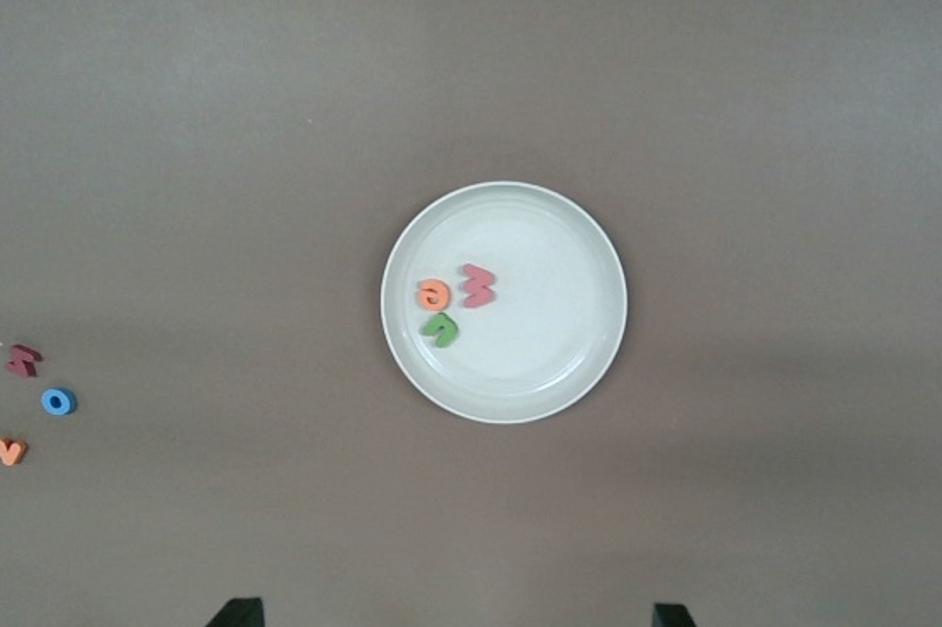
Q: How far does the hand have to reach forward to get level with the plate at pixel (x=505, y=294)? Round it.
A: Around 40 cm.
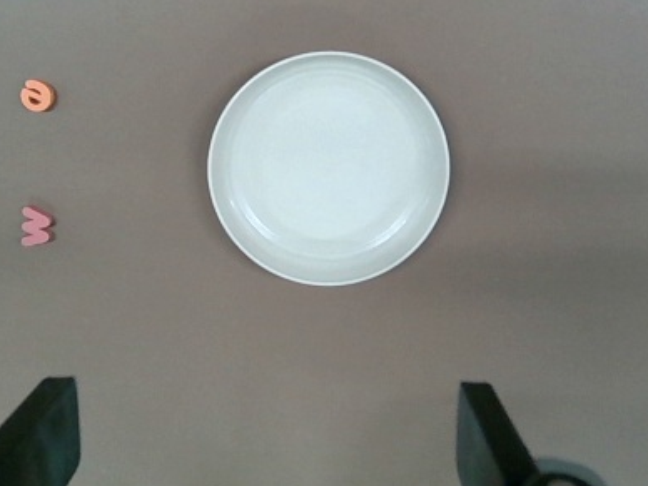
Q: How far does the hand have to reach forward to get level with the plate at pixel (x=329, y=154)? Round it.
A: Around 39 cm.
